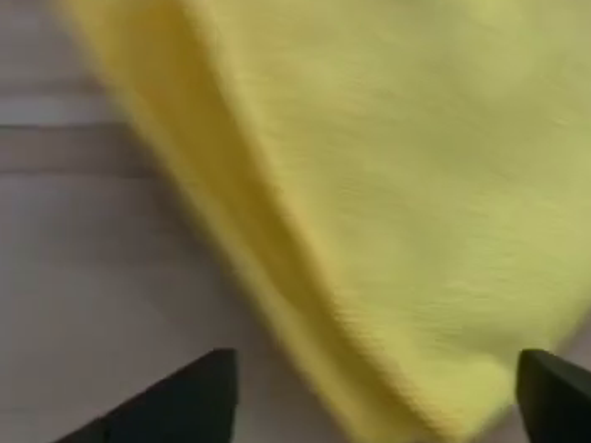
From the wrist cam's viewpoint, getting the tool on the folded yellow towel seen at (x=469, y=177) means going up.
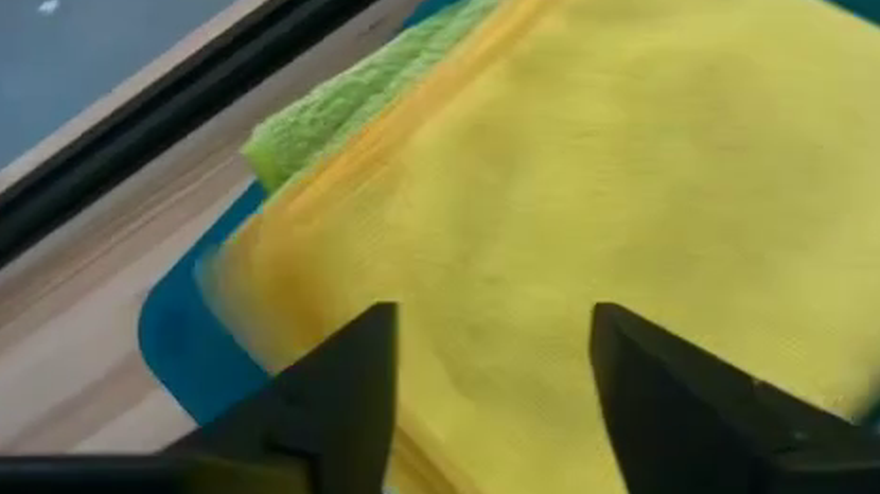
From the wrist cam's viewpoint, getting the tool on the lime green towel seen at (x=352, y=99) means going up.
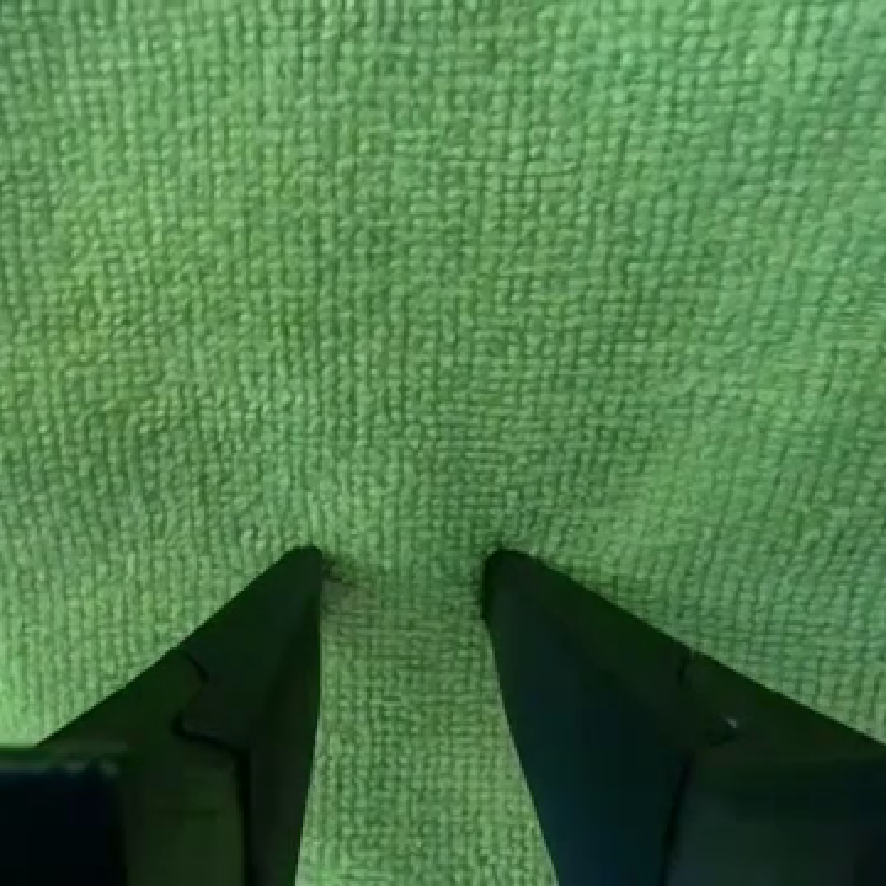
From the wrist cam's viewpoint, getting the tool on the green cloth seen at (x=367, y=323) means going up.
